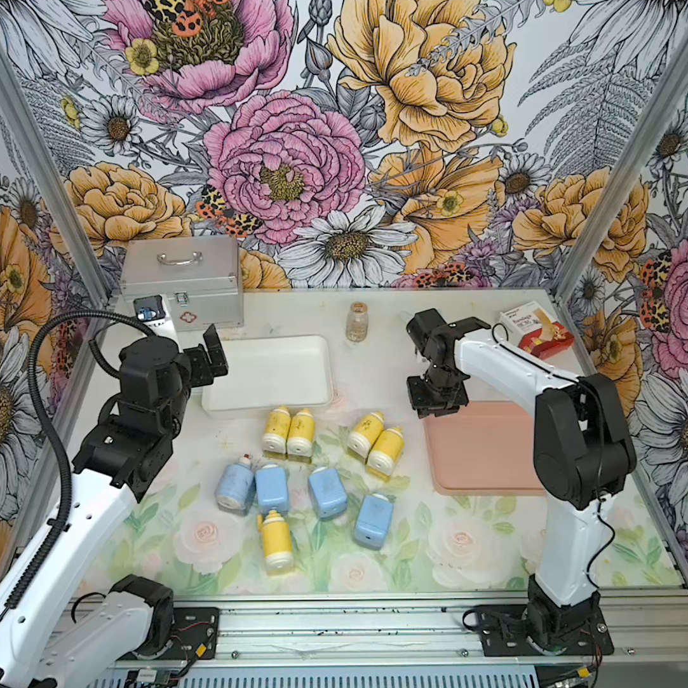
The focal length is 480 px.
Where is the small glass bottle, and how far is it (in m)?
(357, 322), 1.116 m
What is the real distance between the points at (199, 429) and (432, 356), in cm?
50.3
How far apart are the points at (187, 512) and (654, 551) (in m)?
0.826
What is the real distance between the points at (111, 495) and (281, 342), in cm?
67.4
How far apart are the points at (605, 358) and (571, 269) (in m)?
0.239
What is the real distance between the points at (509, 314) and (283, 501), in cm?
68.1
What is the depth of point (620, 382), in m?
1.053
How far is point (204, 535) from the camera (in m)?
0.858
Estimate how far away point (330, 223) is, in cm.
112.5
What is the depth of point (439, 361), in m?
0.755
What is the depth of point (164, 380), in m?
0.544
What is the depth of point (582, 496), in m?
0.538
